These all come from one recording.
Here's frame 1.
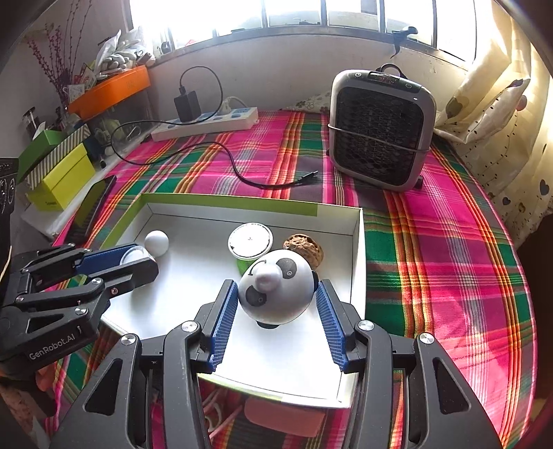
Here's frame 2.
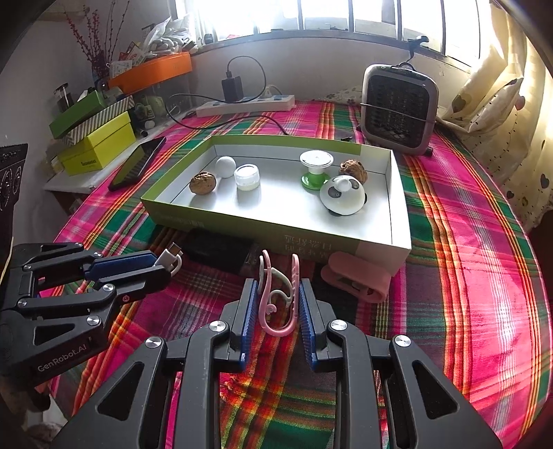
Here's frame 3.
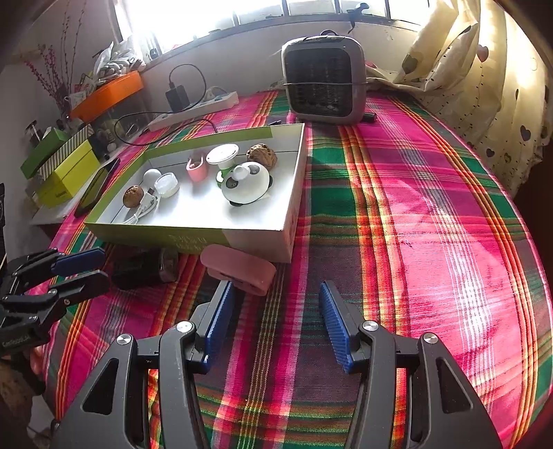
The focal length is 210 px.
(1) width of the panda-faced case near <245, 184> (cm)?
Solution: Around 4.5 cm across.
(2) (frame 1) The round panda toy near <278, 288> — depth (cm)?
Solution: The round panda toy near <278, 288> sits about 10.6 cm away.
